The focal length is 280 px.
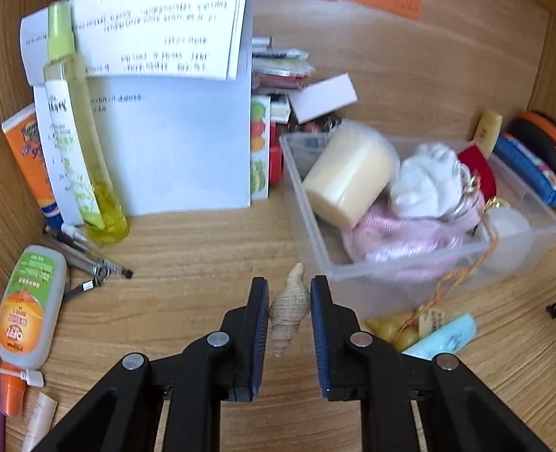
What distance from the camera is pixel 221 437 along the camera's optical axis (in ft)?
0.433

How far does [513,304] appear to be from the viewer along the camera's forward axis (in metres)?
0.198

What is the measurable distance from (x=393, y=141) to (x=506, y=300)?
7.99 inches

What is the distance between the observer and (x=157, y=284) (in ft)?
0.698

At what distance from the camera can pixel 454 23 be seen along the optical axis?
10.76 inches

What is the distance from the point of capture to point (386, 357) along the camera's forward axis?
0.068 meters

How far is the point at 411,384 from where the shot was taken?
0.063 meters

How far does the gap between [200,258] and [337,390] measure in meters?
0.191

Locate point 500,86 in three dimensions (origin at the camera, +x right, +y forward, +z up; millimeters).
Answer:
(399, 343, 249)

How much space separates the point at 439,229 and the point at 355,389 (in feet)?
0.495

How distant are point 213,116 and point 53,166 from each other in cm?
17.2

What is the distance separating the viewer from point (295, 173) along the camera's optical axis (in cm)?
20.5

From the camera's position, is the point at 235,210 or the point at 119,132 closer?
the point at 119,132

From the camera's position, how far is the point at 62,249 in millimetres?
211

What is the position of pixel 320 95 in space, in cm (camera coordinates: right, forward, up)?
(4.5, 27.5, 13.8)

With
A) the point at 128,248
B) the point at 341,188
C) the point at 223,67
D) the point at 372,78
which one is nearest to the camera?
the point at 223,67

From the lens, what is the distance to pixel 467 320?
157mm

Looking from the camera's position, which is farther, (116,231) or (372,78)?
(372,78)

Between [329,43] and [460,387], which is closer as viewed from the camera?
[460,387]

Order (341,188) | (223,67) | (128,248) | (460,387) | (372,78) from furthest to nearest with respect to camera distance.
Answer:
(372,78)
(128,248)
(341,188)
(223,67)
(460,387)

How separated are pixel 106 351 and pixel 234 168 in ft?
0.636

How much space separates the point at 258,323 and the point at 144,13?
0.626 ft

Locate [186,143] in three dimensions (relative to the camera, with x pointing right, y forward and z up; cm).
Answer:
(-8.2, 23.5, 7.2)
